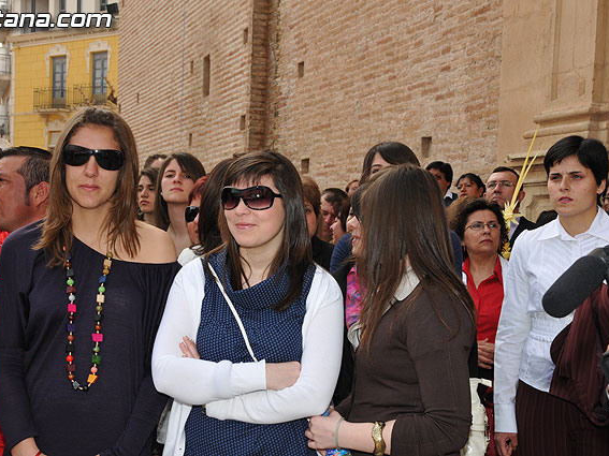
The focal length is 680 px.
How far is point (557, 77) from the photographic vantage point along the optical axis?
691cm

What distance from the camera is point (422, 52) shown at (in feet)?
30.5

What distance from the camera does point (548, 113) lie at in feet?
22.6

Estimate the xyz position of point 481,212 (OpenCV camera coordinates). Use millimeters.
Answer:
(1225, -104, 4720)

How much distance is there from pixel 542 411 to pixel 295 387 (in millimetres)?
1598

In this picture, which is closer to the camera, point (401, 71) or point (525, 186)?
point (525, 186)

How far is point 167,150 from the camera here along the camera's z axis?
1809 cm

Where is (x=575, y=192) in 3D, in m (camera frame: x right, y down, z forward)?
(1.31, -0.17, 3.32)

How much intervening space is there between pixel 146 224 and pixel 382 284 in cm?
94

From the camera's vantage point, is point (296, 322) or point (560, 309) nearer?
point (560, 309)

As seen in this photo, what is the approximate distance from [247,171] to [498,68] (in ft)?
20.7

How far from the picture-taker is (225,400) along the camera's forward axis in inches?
85.7

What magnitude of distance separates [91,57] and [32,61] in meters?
4.11

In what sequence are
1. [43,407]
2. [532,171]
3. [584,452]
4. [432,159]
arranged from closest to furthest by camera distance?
[43,407], [584,452], [532,171], [432,159]

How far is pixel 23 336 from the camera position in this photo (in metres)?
2.31

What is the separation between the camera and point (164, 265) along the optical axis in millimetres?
2480

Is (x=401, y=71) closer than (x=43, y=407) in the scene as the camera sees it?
No

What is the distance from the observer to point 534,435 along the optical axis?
3218 millimetres

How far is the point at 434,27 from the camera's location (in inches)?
357

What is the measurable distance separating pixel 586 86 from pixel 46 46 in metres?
32.5

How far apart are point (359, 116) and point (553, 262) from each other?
25.4 ft

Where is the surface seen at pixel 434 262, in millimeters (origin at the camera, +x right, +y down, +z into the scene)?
(429, 113, 2250)

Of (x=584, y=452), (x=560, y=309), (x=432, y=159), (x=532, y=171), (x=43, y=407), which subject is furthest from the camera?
(x=432, y=159)
